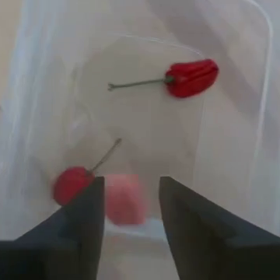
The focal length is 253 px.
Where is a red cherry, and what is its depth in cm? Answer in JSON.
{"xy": [71, 185], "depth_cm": 14.1}
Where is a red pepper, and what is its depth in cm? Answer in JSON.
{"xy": [191, 78], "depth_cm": 14.7}
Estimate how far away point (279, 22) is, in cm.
16.2
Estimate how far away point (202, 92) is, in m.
0.16
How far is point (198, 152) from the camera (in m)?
0.16
